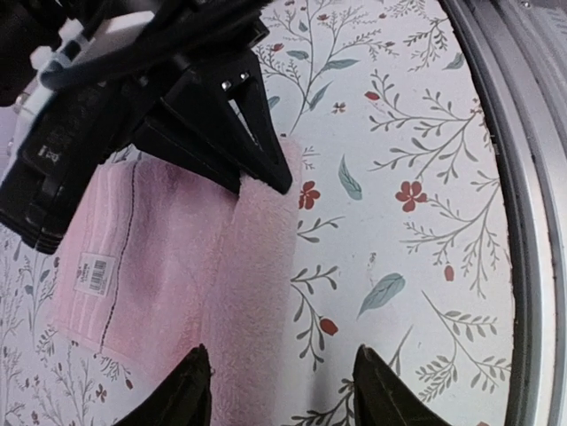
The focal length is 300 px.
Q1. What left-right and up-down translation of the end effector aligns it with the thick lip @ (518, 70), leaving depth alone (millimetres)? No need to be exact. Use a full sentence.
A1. Centering the claw on the thick lip @ (518, 70) means moving it 180 mm right and 111 mm up.

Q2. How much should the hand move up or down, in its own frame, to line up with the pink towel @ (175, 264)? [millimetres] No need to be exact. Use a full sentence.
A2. The up/down move of the end effector in its own frame that lines it up with the pink towel @ (175, 264) is 26 mm down.

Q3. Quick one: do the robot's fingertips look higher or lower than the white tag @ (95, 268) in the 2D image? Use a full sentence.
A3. In the 2D image, the robot's fingertips appear lower than the white tag @ (95, 268).

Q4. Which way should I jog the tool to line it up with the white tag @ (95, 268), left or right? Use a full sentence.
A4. To grasp the white tag @ (95, 268), the jaws have to slide left.

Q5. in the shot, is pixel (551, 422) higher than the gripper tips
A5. No.

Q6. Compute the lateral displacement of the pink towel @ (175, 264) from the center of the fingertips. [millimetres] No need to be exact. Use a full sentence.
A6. Compared with the fingertips, the pink towel @ (175, 264) sits off to the side by 69 mm left.

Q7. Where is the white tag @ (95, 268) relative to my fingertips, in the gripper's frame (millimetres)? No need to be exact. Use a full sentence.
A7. The fingertips will meet the white tag @ (95, 268) after a gripper-frame move of 157 mm left, 52 mm down and 113 mm forward.

